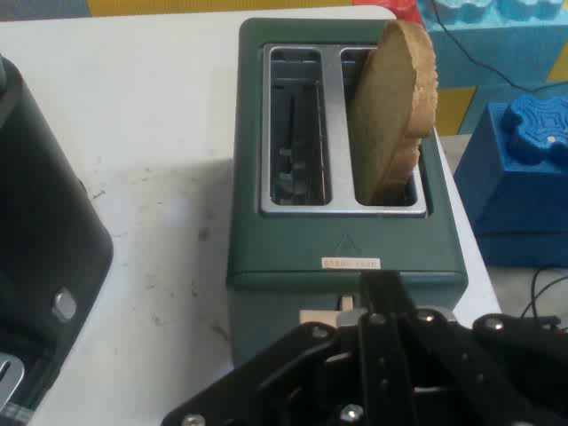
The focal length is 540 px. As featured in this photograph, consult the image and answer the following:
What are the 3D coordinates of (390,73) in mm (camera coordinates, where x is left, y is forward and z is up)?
(-64, 324, 84)

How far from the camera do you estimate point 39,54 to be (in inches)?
23.21

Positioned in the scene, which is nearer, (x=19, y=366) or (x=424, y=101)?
(x=424, y=101)

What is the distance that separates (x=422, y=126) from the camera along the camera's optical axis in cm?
28.9

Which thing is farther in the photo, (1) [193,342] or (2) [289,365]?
(1) [193,342]

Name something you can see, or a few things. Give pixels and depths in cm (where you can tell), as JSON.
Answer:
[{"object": "bread", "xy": [395, 106], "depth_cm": 31.1}, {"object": "tan lever", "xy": [319, 316]}]

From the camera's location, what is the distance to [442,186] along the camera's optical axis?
30.9 cm

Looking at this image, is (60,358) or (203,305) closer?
(60,358)

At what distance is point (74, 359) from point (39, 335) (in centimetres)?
4.0

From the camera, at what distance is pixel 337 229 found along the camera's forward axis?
28.8 cm

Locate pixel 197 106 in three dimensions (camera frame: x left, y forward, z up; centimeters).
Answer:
(9.0, 55.6, 11.0)

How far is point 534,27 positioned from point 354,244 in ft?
3.206

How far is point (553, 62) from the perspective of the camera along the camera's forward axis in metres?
1.144

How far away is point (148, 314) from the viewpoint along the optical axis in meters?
0.423

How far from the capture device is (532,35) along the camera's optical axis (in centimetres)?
107.9

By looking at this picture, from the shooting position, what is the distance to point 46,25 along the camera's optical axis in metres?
0.618

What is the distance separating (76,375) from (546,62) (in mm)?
1116

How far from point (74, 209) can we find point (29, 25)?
1.165 feet
